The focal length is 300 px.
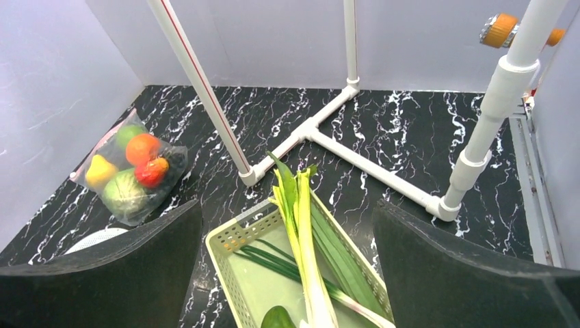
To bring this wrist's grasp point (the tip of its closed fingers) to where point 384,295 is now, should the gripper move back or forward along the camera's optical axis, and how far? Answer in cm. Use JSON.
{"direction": "forward", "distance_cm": 28.1}

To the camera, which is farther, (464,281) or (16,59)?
(16,59)

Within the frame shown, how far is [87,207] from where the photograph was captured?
2.449ft

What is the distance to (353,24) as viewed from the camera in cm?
65.9

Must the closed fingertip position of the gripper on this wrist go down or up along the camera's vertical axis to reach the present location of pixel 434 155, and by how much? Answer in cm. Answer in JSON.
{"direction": "up", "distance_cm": 4.4}

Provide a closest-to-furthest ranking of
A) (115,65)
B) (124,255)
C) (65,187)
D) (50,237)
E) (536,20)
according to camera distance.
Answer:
(124,255) < (536,20) < (50,237) < (65,187) < (115,65)

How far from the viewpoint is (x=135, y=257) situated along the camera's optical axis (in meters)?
0.085

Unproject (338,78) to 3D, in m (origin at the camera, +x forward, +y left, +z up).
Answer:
(0.821, -0.132, 0.244)

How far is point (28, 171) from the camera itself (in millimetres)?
777

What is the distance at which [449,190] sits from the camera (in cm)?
47.9

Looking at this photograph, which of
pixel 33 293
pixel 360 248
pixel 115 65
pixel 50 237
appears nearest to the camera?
pixel 33 293

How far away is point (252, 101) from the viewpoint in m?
0.881

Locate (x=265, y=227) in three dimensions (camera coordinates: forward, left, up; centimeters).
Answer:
(57.9, 4.8, -11.7)

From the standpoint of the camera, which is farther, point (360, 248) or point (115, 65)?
point (115, 65)

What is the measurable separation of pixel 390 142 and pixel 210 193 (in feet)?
1.427

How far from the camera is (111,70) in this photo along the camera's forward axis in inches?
37.88

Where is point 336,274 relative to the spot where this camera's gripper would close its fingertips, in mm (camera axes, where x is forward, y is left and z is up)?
(319, -75, -151)

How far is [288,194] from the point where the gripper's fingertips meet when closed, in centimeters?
36.2

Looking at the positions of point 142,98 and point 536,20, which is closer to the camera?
point 536,20

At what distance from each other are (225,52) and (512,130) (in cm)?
74.9

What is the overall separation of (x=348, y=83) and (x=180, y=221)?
0.736 meters

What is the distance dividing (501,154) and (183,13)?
0.843 m

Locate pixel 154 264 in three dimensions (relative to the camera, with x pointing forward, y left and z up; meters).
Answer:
(0.096, 0.044, -0.032)

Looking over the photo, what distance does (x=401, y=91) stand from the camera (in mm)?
781

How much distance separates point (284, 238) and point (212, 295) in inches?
6.57

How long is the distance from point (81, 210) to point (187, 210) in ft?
2.591

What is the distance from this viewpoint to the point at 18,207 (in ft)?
2.505
